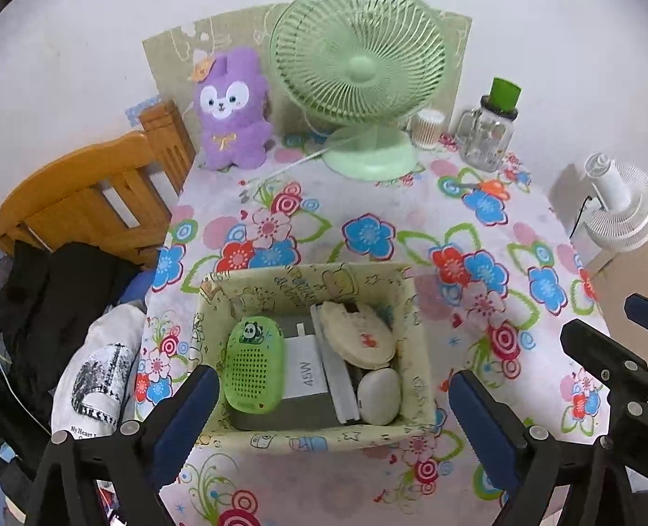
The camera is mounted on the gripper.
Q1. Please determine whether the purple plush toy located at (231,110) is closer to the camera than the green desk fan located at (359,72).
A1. No.

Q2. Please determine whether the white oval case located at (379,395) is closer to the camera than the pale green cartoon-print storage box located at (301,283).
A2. Yes.

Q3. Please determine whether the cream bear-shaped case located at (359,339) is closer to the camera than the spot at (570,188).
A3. Yes.

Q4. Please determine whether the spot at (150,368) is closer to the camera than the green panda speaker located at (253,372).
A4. No.

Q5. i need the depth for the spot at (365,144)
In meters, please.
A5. 0.474 meters.

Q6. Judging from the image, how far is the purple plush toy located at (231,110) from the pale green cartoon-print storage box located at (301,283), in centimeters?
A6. 33.9 centimeters.

